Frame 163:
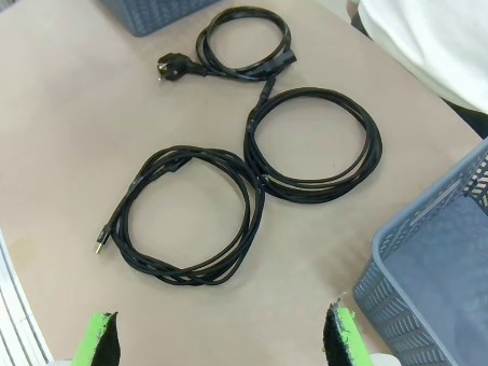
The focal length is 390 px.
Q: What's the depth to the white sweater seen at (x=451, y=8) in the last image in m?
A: About 0.409 m
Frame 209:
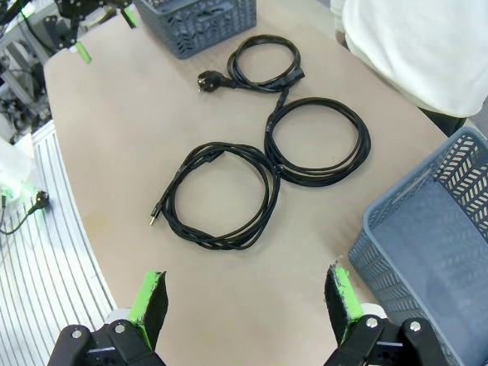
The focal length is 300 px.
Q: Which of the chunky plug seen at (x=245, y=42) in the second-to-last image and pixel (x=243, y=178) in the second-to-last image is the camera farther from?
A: The chunky plug seen at (x=245, y=42) in the second-to-last image
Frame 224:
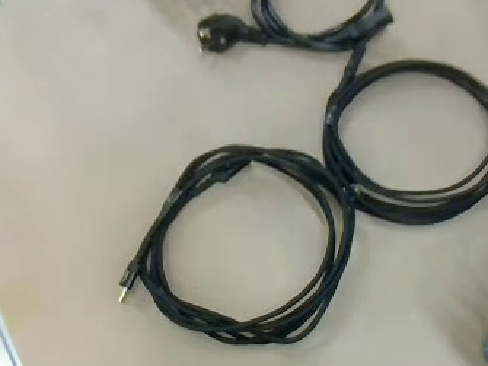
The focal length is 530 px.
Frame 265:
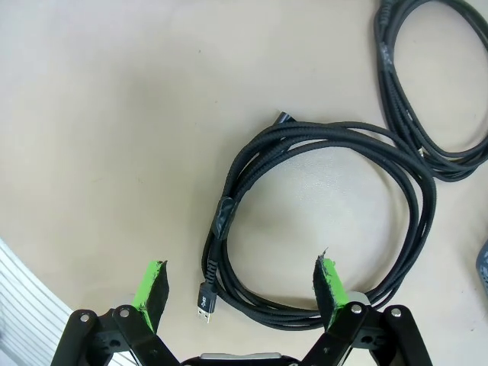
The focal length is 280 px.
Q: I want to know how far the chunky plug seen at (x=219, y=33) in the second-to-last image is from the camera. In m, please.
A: About 0.505 m
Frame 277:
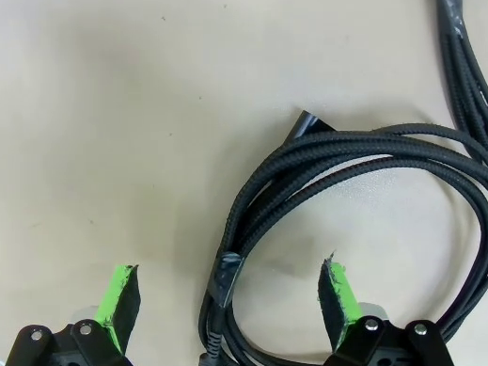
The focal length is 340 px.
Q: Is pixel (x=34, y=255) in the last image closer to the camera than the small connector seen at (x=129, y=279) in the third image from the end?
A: Yes
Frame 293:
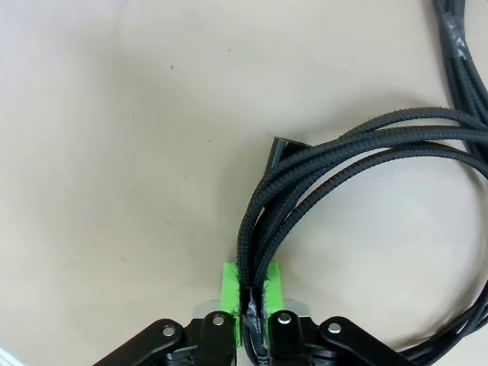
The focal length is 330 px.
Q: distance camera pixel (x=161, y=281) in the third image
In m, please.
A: About 0.410 m
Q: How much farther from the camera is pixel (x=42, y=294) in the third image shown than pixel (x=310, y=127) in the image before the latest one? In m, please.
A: 0.302 m
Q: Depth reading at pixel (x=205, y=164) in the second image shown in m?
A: About 0.468 m
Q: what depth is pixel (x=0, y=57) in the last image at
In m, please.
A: About 0.136 m
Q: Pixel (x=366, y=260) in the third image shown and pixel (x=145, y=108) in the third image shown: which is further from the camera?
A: Pixel (x=145, y=108) in the third image shown
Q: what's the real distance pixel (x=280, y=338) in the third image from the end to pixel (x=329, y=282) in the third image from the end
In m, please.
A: About 0.138 m
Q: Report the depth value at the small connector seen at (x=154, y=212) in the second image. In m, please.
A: About 0.423 m
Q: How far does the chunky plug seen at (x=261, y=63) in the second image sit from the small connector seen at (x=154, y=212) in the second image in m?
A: About 0.350 m
